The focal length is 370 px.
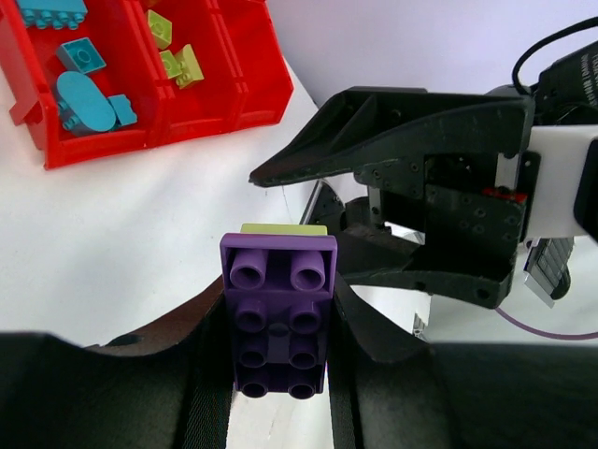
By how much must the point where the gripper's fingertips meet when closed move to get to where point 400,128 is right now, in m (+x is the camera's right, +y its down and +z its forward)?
(0.051, -0.061, 0.010)

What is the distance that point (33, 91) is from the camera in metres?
0.297

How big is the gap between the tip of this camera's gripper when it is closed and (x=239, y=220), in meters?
0.404

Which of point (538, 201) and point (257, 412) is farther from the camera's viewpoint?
point (257, 412)

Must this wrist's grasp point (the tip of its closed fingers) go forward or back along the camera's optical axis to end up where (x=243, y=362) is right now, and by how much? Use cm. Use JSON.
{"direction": "back", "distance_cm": 3.5}

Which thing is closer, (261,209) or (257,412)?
(257,412)

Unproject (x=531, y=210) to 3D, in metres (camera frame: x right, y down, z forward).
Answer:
(0.114, -0.008, 0.178)

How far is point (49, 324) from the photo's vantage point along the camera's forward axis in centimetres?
33.8

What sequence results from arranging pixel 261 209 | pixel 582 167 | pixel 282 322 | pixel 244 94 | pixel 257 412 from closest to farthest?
pixel 282 322 → pixel 582 167 → pixel 244 94 → pixel 257 412 → pixel 261 209

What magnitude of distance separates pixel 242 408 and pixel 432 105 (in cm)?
46.3

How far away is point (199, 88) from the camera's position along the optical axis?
0.501 meters

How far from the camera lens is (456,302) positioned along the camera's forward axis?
145.3cm

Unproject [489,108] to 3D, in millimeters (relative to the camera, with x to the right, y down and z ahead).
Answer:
(76, -47, 143)

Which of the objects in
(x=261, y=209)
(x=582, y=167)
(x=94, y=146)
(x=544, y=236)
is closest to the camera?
(x=582, y=167)

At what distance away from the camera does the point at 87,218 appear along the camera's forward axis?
378 millimetres

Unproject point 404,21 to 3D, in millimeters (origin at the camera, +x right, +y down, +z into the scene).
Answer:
(183, -354, 624)

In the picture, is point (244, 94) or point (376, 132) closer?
point (376, 132)

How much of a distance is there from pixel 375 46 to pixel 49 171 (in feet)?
1.879

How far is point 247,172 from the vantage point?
0.572 metres

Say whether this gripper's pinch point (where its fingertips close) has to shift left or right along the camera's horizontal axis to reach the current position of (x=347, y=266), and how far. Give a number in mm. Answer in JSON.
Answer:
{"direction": "right", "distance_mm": 33}

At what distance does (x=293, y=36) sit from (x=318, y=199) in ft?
1.039

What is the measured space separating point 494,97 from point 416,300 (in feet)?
3.062

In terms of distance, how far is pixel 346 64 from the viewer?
71.6 centimetres

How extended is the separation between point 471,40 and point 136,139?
1.863 ft

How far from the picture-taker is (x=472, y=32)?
0.608m

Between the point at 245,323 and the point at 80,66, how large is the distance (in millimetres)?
396

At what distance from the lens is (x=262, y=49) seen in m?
0.564
